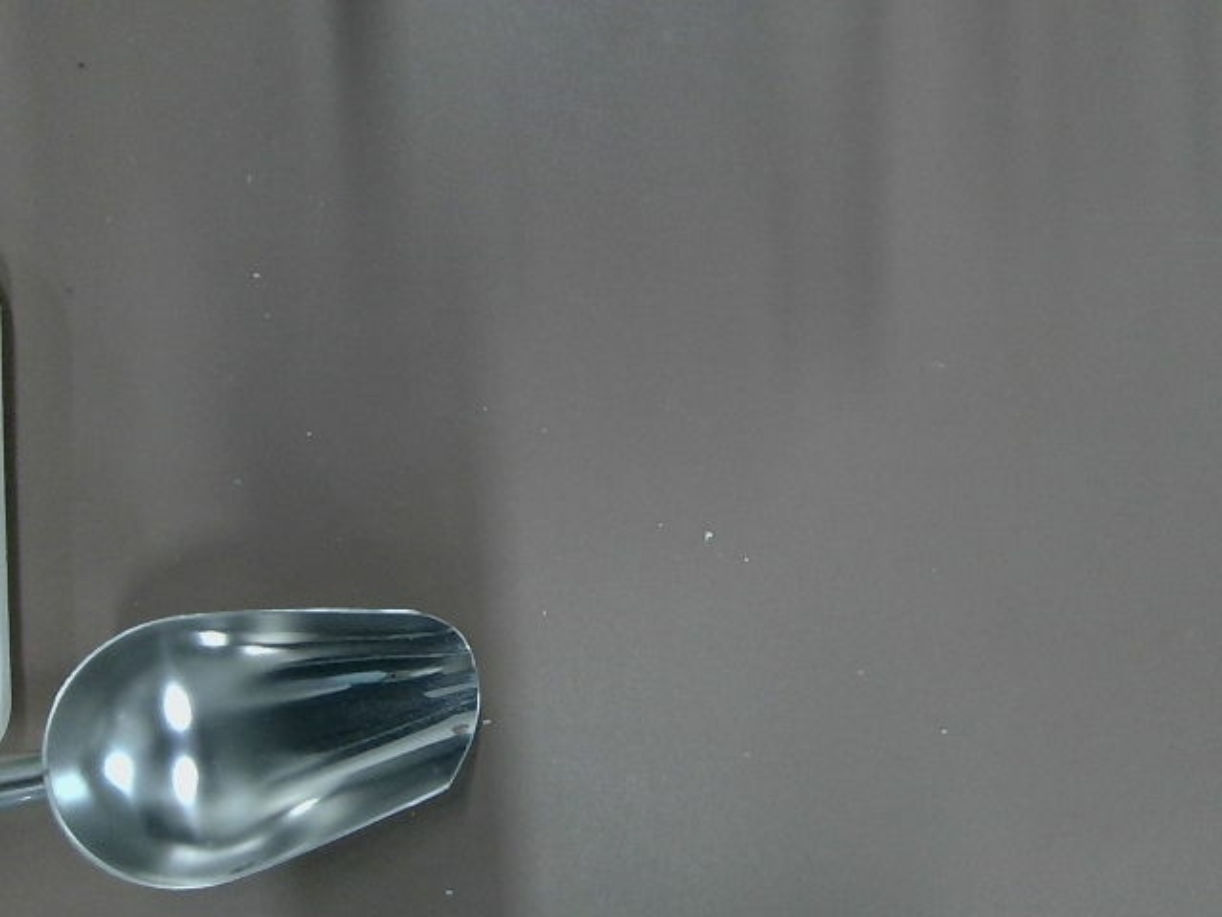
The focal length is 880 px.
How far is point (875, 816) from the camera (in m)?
0.35
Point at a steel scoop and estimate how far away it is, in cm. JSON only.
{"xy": [270, 734], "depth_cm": 33.4}
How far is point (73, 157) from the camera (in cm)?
34.1
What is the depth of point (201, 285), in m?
0.34
